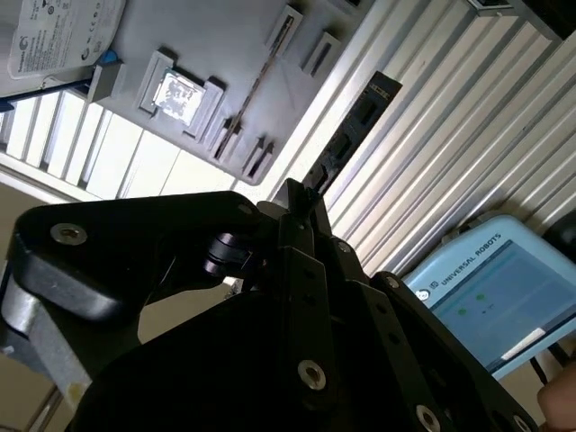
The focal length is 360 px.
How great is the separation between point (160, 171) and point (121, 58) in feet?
0.359

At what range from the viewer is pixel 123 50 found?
0.300 meters

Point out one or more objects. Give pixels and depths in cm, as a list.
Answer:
- ram (259, 83): 31.4 cm

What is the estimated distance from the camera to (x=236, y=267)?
4.20 inches

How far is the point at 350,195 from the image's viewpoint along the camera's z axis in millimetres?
379

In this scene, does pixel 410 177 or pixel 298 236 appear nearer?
pixel 298 236

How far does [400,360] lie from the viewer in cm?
7.3

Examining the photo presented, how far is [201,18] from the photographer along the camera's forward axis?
289 mm

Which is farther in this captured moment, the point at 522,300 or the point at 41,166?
the point at 522,300

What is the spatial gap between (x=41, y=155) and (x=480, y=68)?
16.86 inches

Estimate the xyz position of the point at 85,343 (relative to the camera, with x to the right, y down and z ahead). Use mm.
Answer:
(-37, 23, 64)

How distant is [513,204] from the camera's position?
0.385 meters

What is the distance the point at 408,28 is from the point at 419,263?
0.834 feet

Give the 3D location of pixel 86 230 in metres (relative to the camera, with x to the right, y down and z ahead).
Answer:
(-0.042, 0.003, 0.075)

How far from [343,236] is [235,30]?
0.234 meters

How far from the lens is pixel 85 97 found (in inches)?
11.26

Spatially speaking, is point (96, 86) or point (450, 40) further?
point (450, 40)

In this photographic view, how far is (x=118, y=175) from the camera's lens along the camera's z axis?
366 millimetres
